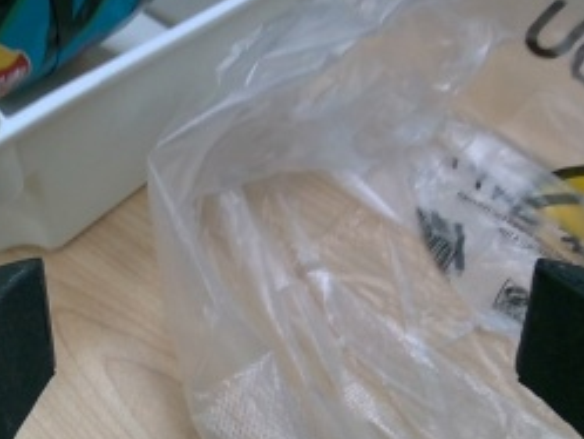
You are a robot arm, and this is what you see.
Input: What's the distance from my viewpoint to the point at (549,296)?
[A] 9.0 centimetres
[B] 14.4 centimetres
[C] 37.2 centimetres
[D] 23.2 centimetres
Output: [A] 9.0 centimetres
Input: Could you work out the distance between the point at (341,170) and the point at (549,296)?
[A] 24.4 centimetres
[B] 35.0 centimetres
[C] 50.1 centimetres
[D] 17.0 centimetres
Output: [D] 17.0 centimetres
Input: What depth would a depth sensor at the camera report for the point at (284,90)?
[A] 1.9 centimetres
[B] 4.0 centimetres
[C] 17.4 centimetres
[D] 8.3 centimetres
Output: [C] 17.4 centimetres
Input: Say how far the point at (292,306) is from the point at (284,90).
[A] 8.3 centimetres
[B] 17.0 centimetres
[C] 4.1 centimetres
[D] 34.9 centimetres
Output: [A] 8.3 centimetres
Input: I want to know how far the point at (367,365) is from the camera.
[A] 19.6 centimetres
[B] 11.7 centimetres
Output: [A] 19.6 centimetres
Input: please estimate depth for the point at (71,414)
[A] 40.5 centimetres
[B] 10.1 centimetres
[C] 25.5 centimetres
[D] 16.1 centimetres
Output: [D] 16.1 centimetres
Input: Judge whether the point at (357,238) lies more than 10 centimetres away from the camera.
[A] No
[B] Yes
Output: [B] Yes
